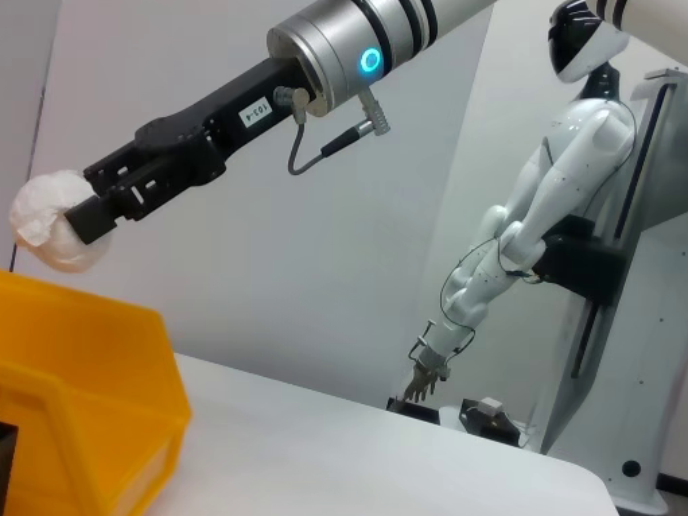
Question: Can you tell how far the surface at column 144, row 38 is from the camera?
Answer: 790 mm

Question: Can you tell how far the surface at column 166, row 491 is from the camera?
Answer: 550 mm

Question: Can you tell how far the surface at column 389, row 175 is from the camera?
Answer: 816 mm

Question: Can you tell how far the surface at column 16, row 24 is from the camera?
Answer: 733 mm

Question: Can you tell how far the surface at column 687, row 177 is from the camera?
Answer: 1927 mm

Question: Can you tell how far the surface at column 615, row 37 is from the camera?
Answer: 1986 mm

